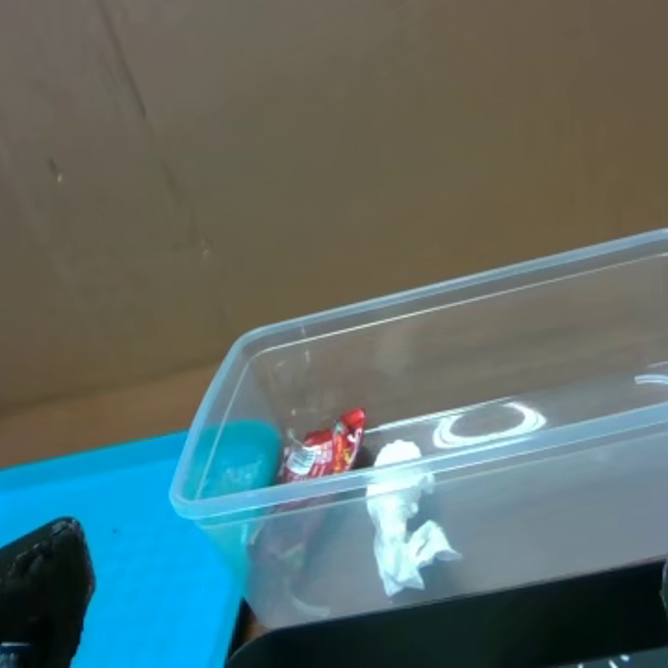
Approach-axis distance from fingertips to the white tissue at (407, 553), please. 14.7 cm
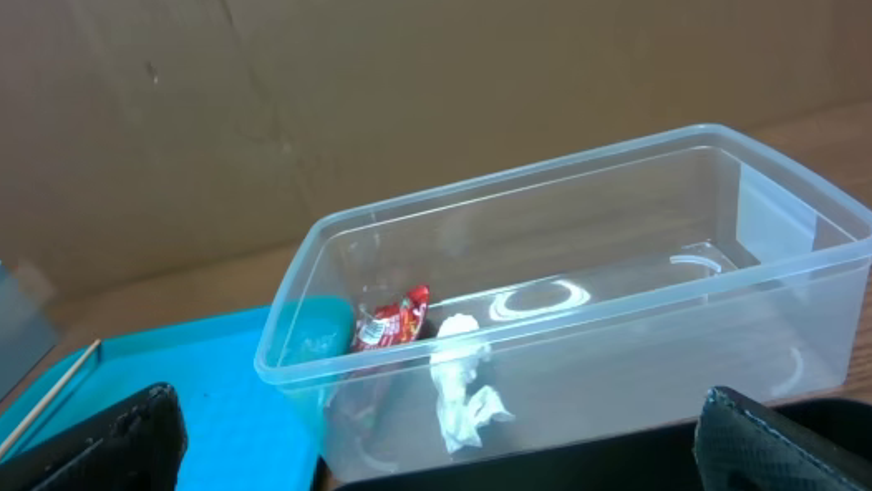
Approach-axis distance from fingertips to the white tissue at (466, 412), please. 14.7 cm
